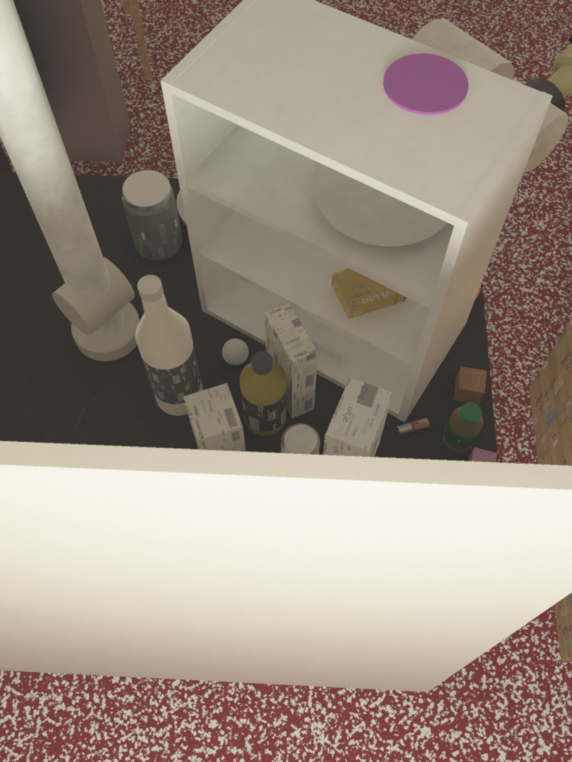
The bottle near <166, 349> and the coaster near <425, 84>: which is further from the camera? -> The bottle.
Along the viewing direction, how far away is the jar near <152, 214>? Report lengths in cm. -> 123.5 centimetres.
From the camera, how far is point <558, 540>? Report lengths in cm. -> 69.4 centimetres.
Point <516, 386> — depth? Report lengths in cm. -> 212.3 centimetres.
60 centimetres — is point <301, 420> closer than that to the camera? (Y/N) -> N.
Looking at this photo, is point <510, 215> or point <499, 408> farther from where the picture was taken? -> Point <510, 215>.
